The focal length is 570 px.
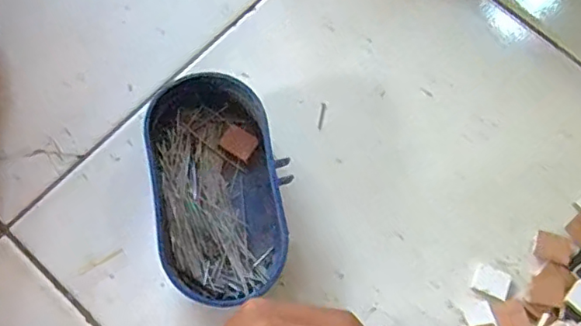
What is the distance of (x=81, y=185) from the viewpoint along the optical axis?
1.367 ft

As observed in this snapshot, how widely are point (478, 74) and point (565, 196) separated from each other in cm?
11.2

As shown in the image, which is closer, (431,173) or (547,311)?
(547,311)

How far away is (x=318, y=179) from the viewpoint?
0.43 meters

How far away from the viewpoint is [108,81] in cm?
44.1

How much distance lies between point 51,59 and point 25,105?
4.2 cm

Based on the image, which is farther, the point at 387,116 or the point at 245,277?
the point at 387,116

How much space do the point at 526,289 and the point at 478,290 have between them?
0.108ft

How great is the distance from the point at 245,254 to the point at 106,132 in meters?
0.14

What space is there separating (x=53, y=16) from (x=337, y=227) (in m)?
0.28

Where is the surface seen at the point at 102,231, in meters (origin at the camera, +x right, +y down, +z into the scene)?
(-0.134, 0.049, 0.408)

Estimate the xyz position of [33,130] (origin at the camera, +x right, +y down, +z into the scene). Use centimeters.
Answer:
(-18.9, -2.4, 41.9)

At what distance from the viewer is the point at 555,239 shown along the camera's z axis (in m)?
0.41

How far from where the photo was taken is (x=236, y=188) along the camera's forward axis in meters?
0.41

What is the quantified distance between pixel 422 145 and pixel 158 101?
0.651 feet

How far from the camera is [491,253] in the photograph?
0.41 meters

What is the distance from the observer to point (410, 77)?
1.470ft

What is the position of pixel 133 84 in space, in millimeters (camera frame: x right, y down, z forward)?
(-122, -61, 445)

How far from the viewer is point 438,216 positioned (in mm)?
424

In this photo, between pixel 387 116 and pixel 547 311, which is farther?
pixel 387 116

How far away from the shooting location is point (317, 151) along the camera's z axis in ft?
1.42
